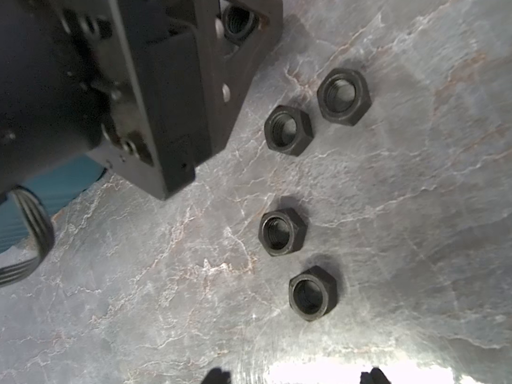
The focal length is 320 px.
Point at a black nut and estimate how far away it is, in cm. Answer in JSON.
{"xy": [312, 286], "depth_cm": 15.2}
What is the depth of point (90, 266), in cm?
24.1
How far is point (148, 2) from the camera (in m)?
0.072
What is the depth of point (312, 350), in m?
0.156
